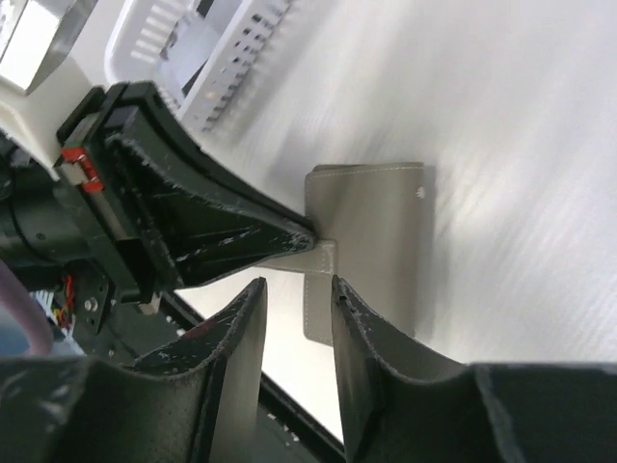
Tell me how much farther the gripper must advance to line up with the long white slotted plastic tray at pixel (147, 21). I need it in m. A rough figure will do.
0.23 m
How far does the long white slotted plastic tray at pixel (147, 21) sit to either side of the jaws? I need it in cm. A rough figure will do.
12 cm left
